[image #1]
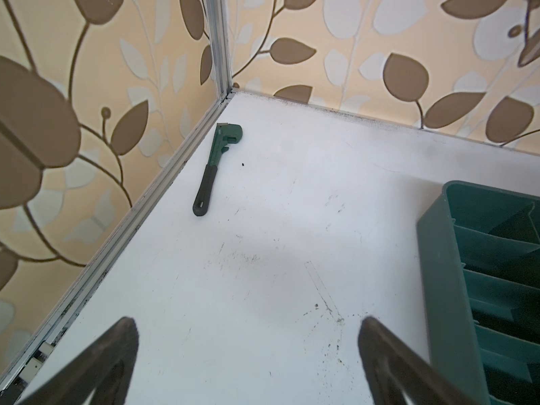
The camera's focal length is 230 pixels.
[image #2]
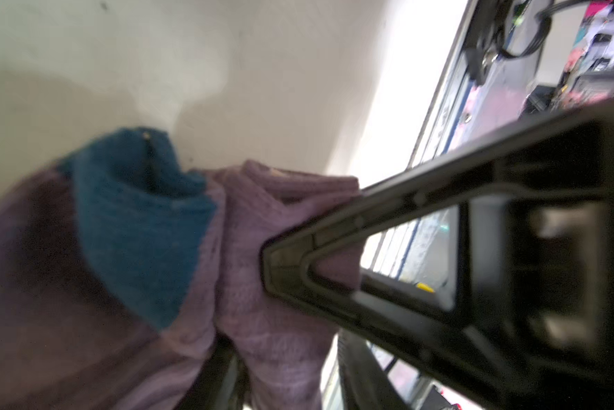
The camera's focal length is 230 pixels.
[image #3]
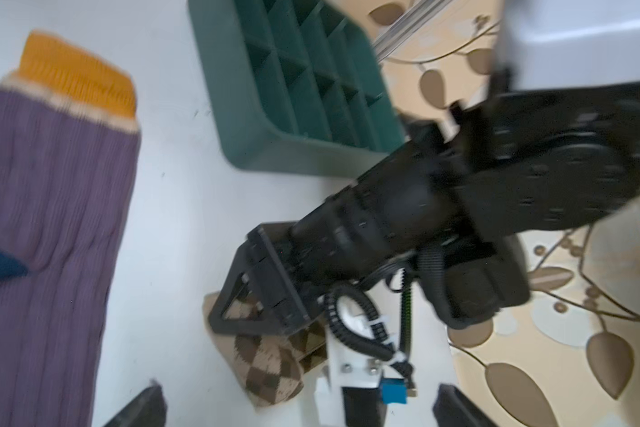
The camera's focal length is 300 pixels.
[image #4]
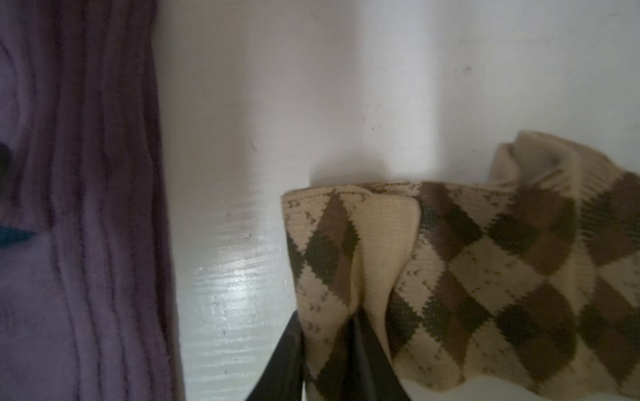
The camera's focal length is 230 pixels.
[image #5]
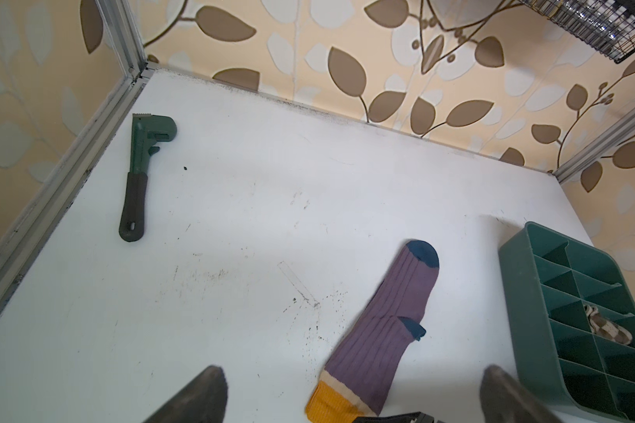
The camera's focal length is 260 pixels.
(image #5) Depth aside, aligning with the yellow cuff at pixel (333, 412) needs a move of 2.3 centimeters left and 24.6 centimeters down.
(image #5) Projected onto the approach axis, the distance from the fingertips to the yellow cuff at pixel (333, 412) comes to 13.6 centimeters.
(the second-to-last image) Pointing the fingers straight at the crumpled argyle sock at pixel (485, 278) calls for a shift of 6.6 centimeters right and 1.8 centimeters up.
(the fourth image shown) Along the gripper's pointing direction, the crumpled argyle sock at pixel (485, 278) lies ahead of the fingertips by 0.6 centimeters.
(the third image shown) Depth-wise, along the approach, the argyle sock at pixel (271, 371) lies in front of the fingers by 12.2 centimeters.
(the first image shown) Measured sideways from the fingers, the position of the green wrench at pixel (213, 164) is 6.5 centimeters left.
